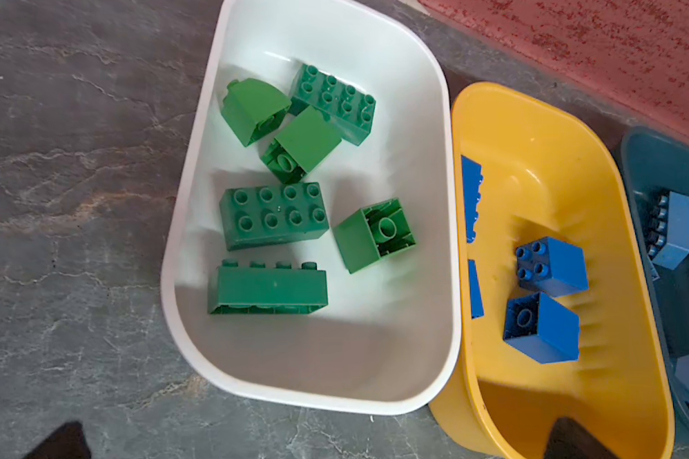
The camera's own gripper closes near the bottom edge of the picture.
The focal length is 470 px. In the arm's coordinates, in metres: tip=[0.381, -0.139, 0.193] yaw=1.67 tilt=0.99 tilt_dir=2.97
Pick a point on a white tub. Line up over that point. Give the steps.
White tub: pixel (364, 355)
Going straight down, the gripper lands at: (174, 444)
Offset right in the picture: about 0.109 m
Offset up in the picture: about 0.045 m
Picture right, in the arm's axes = (cos(yaw), sin(yaw)) = (cos(1.67), sin(1.67)) = (-0.099, 0.995)
Picture up, in the arm's axes = (-sin(yaw), cos(yaw)) = (-0.995, -0.099)
Move = offset right * picture right + offset up * picture up = 0.109 * (-0.099, 0.995) + 0.045 * (-0.995, -0.099) = (-0.056, 0.104) m
Goal = tip + move = (0.381, -0.139) + (-0.056, 0.104) = (0.325, -0.035) m
Distance to move = sqrt((-0.056)^2 + 0.104^2) = 0.118 m
Lined up before the move (within 0.02 m)? 0.118 >= 0.02, so no
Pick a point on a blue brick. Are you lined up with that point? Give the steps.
Blue brick: pixel (549, 266)
Going straight down, the gripper lands at: (174, 444)
Offset right in the picture: about 0.255 m
Offset up in the picture: about 0.108 m
Picture right, in the arm's axes = (cos(yaw), sin(yaw)) = (cos(1.67), sin(1.67)) = (-0.099, 0.995)
Picture up, in the arm's axes = (-sin(yaw), cos(yaw)) = (-0.995, -0.099)
Move = offset right * picture right + offset up * picture up = 0.255 * (-0.099, 0.995) + 0.108 * (-0.995, -0.099) = (-0.133, 0.243) m
Goal = tip + move = (0.381, -0.139) + (-0.133, 0.243) = (0.248, 0.104) m
Distance to move = sqrt((-0.133)^2 + 0.243^2) = 0.277 m
Lined up (within 0.02 m)? 0.277 >= 0.02, so no
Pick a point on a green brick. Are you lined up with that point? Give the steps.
Green brick: pixel (373, 232)
Going straight down, the gripper lands at: (174, 444)
Offset right in the picture: about 0.102 m
Offset up in the picture: about 0.110 m
Picture right, in the arm's axes = (cos(yaw), sin(yaw)) = (cos(1.67), sin(1.67)) = (-0.099, 0.995)
Picture up, in the arm's axes = (-sin(yaw), cos(yaw)) = (-0.995, -0.099)
Move = offset right * picture right + offset up * picture up = 0.102 * (-0.099, 0.995) + 0.110 * (-0.995, -0.099) = (-0.120, 0.091) m
Goal = tip + move = (0.381, -0.139) + (-0.120, 0.091) = (0.261, -0.048) m
Distance to move = sqrt((-0.120)^2 + 0.091^2) = 0.151 m
Lined up (within 0.02 m)? 0.151 >= 0.02, so no
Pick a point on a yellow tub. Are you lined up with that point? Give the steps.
Yellow tub: pixel (553, 189)
Going straight down, the gripper lands at: (174, 444)
Offset right in the picture: about 0.303 m
Offset up in the picture: about 0.186 m
Picture right, in the arm's axes = (cos(yaw), sin(yaw)) = (cos(1.67), sin(1.67)) = (-0.099, 0.995)
Picture up, in the arm's axes = (-sin(yaw), cos(yaw)) = (-0.995, -0.099)
Move = offset right * picture right + offset up * picture up = 0.303 * (-0.099, 0.995) + 0.186 * (-0.995, -0.099) = (-0.215, 0.283) m
Goal = tip + move = (0.381, -0.139) + (-0.215, 0.283) = (0.166, 0.144) m
Distance to move = sqrt((-0.215)^2 + 0.283^2) = 0.355 m
Lined up (within 0.02 m)? 0.355 >= 0.02, so no
